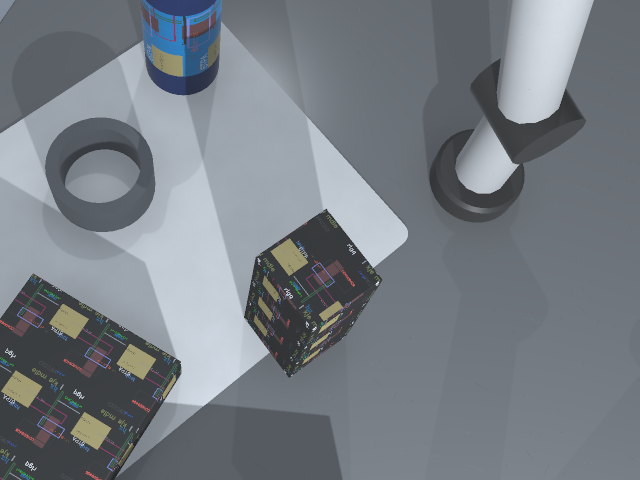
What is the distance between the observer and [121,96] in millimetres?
974

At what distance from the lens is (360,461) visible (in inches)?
34.86

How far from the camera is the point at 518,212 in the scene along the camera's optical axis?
989mm

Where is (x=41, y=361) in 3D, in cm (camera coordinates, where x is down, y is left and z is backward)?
(10.5, 24.1, -82.2)

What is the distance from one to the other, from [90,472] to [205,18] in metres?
0.41

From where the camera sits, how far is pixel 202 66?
939mm

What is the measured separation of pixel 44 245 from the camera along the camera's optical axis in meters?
0.91

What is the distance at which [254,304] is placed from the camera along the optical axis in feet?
2.75

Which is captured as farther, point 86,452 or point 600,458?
point 600,458

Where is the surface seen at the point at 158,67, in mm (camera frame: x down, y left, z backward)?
(-171, 160, -941)

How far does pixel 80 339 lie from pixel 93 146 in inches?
8.30

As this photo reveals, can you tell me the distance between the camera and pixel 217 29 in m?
0.91

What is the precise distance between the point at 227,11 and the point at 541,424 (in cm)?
53.8

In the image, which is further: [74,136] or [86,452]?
[74,136]

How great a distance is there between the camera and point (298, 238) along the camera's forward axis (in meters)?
0.74

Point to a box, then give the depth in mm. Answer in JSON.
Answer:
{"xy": [308, 292], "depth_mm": 729}

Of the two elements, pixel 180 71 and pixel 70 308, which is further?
pixel 180 71

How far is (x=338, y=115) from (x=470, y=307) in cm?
24.3
